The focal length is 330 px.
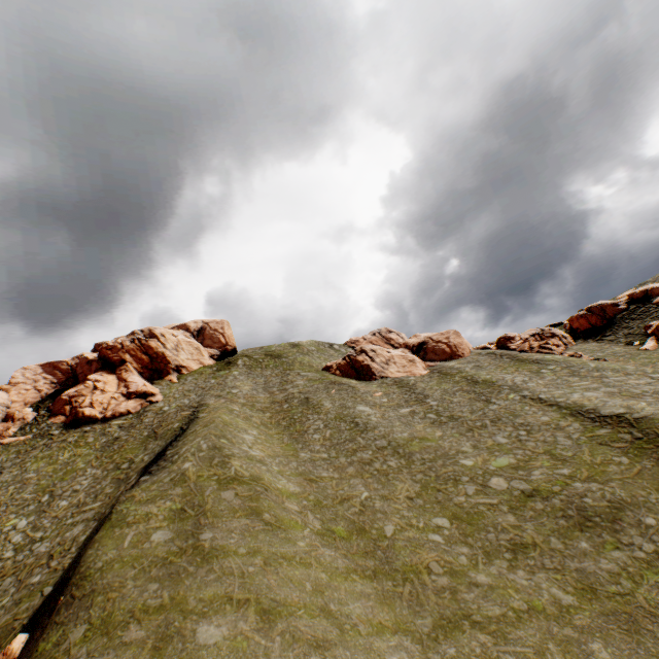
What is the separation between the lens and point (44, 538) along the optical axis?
27.5m

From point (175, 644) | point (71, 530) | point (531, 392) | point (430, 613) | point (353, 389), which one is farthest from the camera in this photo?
point (353, 389)

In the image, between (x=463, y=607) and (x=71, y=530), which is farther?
(x=71, y=530)

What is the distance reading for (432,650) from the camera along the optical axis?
13711mm

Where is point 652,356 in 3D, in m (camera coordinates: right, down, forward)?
(40.35, 3.41, 41.19)

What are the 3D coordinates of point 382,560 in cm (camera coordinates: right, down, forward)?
(302, 1314, 1873)

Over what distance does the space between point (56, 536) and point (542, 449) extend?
40.3 metres

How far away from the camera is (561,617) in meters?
14.6

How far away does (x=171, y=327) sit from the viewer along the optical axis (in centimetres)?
7069

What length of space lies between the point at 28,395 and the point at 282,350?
43730mm

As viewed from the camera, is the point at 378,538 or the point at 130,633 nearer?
the point at 130,633

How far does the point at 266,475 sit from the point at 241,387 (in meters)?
29.1

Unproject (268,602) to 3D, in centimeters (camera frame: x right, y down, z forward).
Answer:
(-272, 1215, 1465)

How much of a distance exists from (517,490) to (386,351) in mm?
37887

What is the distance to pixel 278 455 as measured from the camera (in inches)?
1200

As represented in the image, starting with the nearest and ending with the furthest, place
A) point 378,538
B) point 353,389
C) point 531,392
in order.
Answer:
1. point 378,538
2. point 531,392
3. point 353,389

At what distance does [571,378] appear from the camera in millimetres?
37656

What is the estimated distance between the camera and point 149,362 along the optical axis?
59188 mm

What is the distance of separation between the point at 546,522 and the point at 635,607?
17.8 feet

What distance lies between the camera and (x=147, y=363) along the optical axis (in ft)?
194

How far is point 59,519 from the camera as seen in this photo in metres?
29.6

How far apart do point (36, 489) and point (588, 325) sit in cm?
8259
